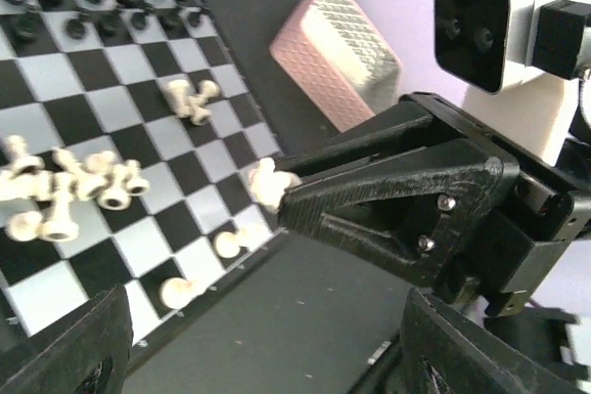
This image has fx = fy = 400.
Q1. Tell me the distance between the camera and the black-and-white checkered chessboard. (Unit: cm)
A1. Its depth is about 27.4 cm.

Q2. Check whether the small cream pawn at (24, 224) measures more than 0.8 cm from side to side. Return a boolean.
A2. True

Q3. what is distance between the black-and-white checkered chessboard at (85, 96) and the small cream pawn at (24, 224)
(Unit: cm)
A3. Roughly 10.1 cm.

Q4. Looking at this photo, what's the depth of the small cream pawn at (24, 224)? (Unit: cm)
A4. 21.4 cm from the camera.

